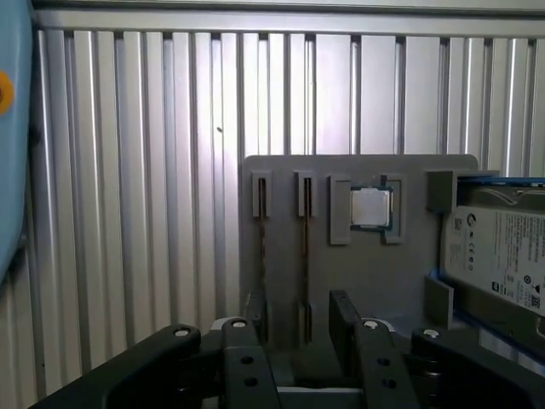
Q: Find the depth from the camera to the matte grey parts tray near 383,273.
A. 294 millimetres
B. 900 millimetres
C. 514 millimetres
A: A. 294 millimetres
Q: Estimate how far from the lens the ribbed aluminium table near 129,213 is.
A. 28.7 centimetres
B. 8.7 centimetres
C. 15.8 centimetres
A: A. 28.7 centimetres
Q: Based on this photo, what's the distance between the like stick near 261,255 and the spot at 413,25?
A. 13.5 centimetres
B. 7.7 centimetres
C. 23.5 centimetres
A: C. 23.5 centimetres
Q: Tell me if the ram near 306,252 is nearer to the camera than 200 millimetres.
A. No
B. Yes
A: A. No
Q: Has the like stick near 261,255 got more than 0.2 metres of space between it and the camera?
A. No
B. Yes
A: B. Yes
